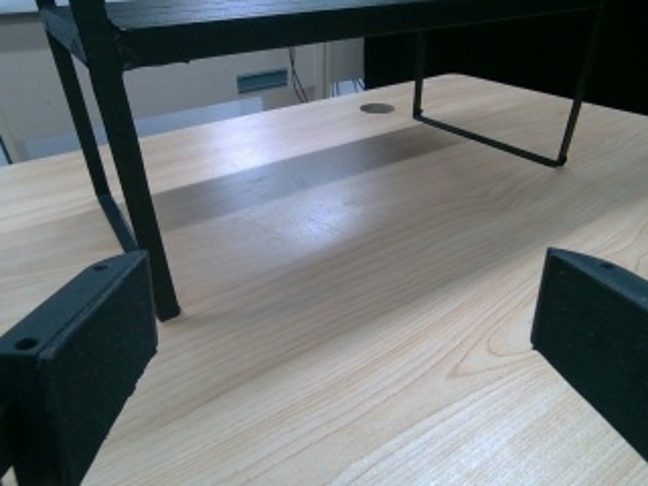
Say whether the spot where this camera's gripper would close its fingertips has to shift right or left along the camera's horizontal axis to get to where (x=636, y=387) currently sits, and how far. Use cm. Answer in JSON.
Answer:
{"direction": "right", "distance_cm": 5.1}

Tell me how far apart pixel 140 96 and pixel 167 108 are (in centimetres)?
9.8

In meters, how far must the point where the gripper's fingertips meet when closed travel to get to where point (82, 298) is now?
0.060

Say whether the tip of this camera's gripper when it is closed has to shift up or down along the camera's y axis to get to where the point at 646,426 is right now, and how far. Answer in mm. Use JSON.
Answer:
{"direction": "down", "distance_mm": 23}

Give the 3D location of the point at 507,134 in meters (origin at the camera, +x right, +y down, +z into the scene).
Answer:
(0.246, -0.146, 0.609)

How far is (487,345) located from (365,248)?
0.130 m

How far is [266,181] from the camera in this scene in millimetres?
488

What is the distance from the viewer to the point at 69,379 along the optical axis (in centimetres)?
6.2

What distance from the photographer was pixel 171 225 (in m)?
0.403

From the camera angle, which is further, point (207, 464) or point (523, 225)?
point (523, 225)

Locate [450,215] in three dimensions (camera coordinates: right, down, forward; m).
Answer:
(0.118, -0.026, 0.422)

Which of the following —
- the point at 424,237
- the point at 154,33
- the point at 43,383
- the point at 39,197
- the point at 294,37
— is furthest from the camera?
the point at 39,197

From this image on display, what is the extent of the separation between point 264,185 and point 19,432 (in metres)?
0.428

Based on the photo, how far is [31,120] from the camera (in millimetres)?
1475

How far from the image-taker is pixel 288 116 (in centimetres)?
68.9

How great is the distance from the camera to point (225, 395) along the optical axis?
245 mm

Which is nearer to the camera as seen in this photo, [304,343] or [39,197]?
[304,343]

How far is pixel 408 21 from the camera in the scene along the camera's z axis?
296 mm

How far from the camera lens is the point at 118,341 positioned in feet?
0.253

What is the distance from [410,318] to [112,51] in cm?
23.4

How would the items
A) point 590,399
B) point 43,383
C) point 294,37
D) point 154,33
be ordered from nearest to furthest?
point 43,383, point 590,399, point 154,33, point 294,37

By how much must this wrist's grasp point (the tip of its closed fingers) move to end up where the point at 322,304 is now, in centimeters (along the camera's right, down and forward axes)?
(-0.3, 3.6, 19.9)

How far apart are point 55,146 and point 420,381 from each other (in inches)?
67.27

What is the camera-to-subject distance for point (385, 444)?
0.730 ft

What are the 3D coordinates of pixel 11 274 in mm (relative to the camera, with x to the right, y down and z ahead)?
(-265, 27, 354)

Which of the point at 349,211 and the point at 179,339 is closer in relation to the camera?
the point at 179,339

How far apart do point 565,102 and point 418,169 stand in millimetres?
398
